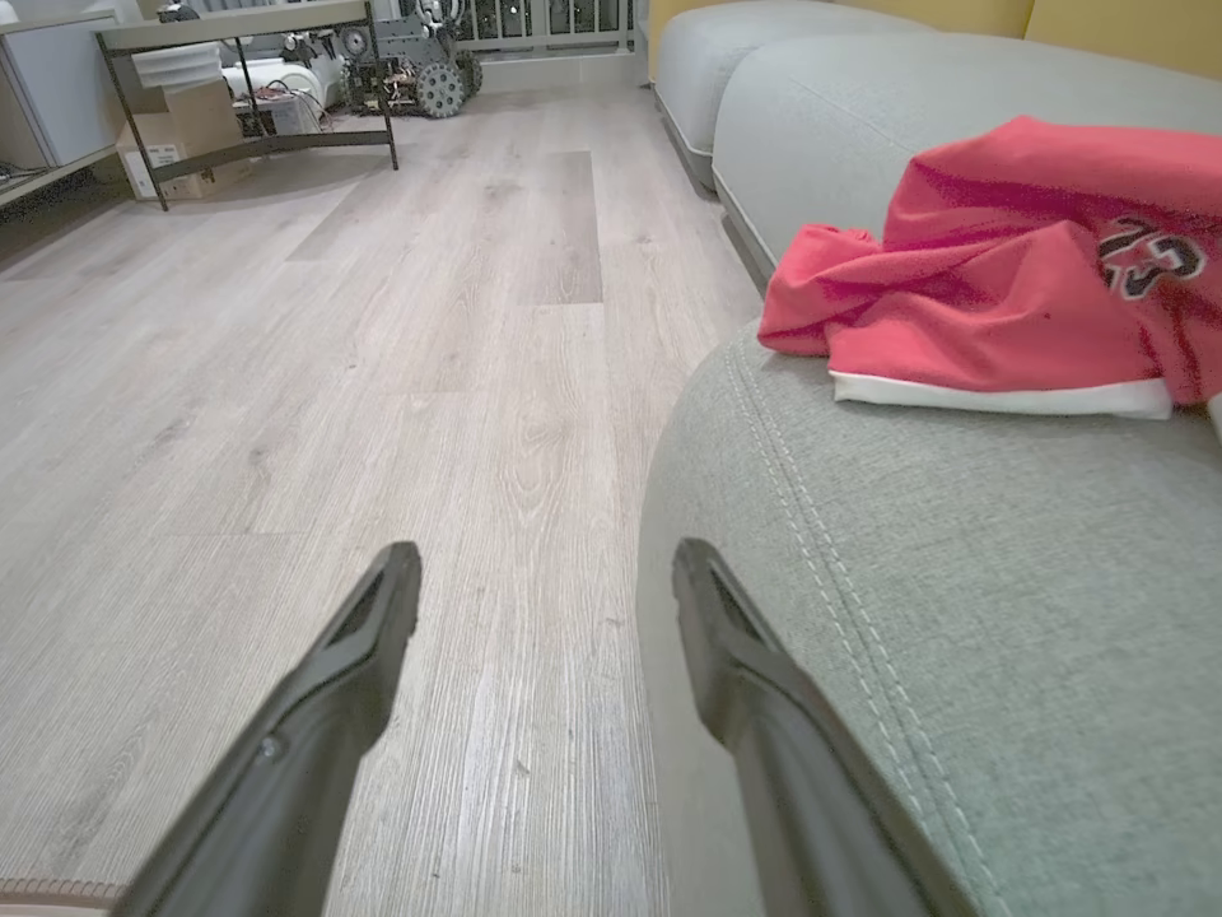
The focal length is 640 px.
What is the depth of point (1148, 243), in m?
0.197
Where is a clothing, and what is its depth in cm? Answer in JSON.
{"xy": [1110, 265], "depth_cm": 20.7}
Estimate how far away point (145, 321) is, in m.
1.287
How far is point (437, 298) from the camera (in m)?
1.272
